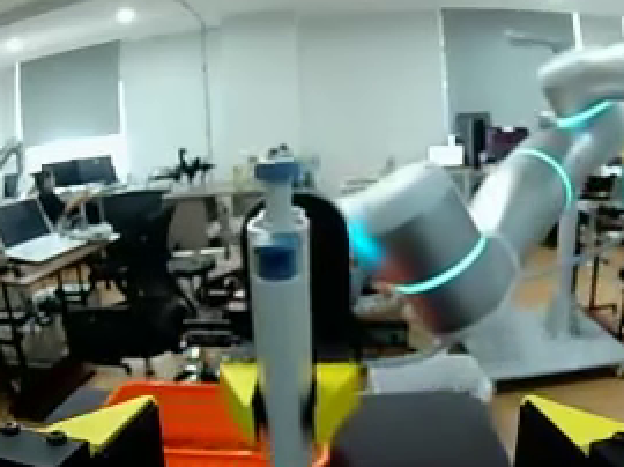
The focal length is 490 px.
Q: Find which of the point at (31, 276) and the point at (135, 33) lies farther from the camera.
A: Probably the point at (135, 33).
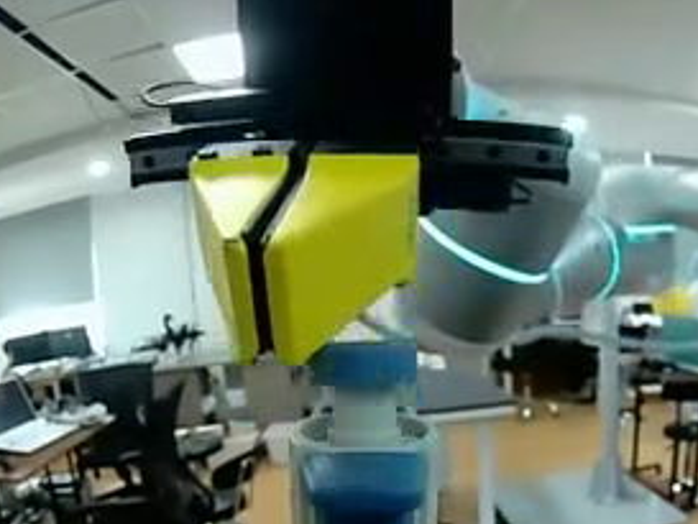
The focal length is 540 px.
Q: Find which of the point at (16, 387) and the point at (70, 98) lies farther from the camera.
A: Probably the point at (70, 98).
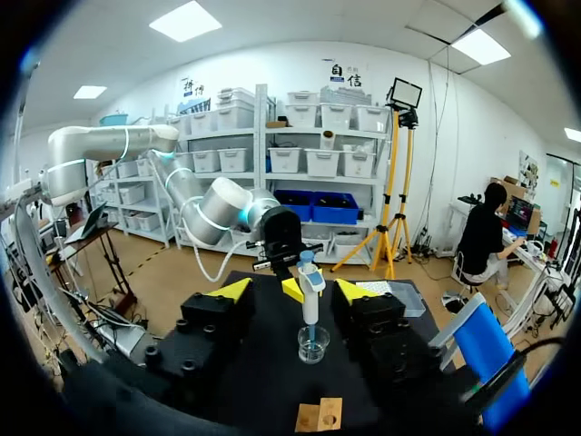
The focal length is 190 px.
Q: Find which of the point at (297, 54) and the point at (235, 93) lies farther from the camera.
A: Probably the point at (297, 54).
